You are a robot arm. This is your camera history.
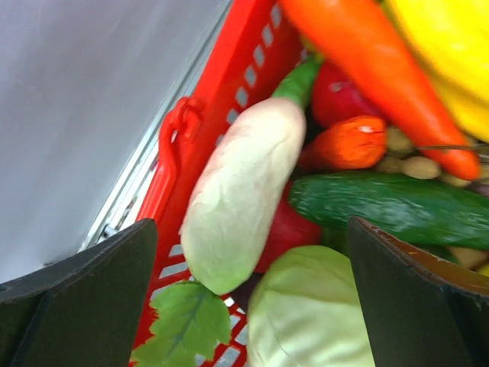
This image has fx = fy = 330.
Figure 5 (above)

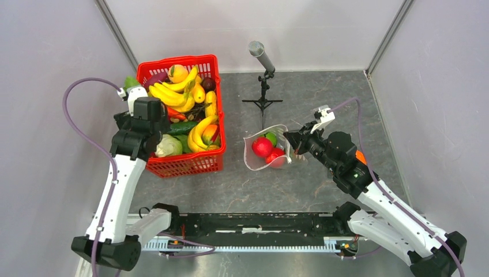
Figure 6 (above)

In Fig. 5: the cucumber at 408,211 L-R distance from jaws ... 0.10 metres right.
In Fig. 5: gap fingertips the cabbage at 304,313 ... 0.05 metres.
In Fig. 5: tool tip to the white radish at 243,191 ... 0.03 metres.
